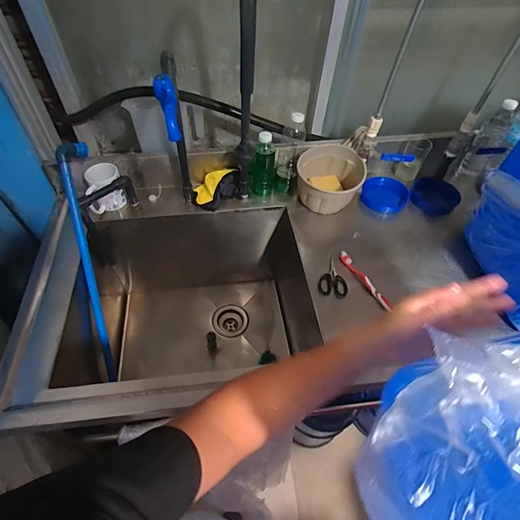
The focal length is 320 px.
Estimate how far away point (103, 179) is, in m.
0.822
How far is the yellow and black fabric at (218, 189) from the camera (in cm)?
90.1
